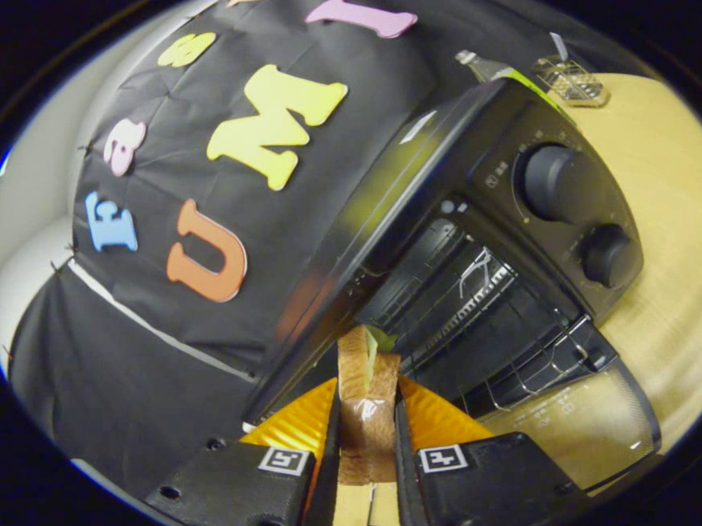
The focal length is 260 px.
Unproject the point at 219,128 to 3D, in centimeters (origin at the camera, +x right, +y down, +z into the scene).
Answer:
(-37.8, -44.7, 59.1)

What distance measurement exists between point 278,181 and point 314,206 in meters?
0.12

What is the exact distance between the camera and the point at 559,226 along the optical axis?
0.325 feet

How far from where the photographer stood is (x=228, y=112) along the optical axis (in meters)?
0.57

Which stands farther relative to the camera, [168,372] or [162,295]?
[162,295]

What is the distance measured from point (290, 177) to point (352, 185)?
158 mm

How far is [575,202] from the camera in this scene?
82 mm

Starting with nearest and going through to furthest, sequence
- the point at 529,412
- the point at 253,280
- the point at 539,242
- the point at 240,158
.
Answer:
the point at 539,242, the point at 529,412, the point at 240,158, the point at 253,280

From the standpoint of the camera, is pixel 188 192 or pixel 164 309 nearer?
pixel 188 192

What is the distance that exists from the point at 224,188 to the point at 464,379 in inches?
29.08

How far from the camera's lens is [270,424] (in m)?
0.09

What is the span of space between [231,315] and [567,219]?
870mm

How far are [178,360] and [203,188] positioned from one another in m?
0.69

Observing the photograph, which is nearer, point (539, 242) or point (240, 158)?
point (539, 242)

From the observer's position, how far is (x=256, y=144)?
1.955 ft

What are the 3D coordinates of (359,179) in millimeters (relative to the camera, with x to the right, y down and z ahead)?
(18, -228, 596)

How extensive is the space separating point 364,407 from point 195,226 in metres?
0.79

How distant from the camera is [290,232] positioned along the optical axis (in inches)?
26.36

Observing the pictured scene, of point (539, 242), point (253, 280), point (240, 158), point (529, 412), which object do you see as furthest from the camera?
point (253, 280)

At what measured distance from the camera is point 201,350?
82.2 centimetres

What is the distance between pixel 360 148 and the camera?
22.27 inches

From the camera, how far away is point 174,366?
2.375ft

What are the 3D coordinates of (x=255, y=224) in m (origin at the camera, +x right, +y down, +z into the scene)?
(-0.258, -0.122, 0.672)
